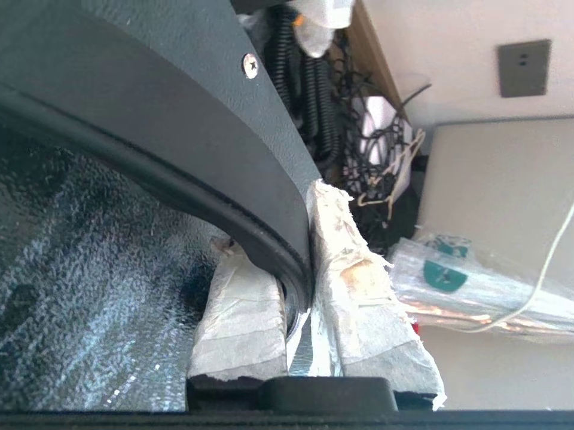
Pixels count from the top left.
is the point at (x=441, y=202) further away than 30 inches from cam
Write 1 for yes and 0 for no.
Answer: 1
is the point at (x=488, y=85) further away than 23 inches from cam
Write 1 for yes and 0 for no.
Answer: 1
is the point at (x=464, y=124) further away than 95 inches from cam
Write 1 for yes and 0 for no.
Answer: 0
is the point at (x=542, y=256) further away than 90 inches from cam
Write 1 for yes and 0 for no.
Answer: 0
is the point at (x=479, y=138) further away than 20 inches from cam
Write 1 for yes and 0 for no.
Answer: 1
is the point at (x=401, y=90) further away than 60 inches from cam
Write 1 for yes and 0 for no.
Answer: 0
